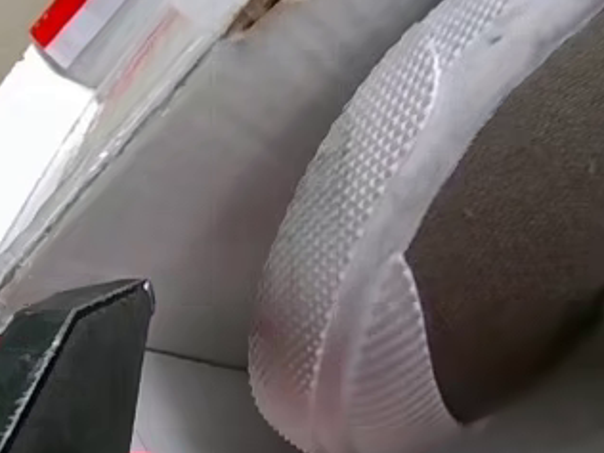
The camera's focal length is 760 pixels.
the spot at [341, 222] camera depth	8.3 cm
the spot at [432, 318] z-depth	8.6 cm
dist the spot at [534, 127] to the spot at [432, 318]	2.4 cm
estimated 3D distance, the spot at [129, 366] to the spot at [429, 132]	4.2 cm
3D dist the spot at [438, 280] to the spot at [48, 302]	4.3 cm
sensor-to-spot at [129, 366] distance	8.5 cm
